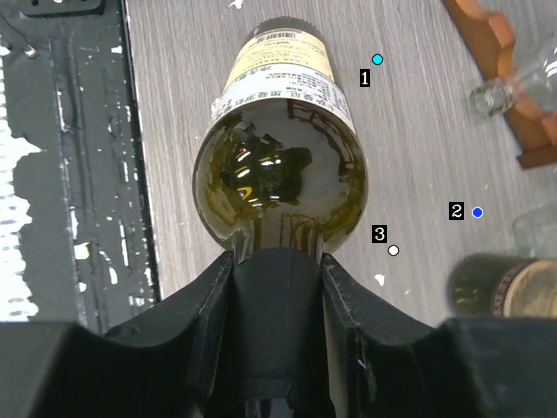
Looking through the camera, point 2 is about 0.346 m away.
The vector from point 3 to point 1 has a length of 0.176 m.
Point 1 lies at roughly 0.349 m from the camera.
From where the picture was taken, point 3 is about 0.339 m away.
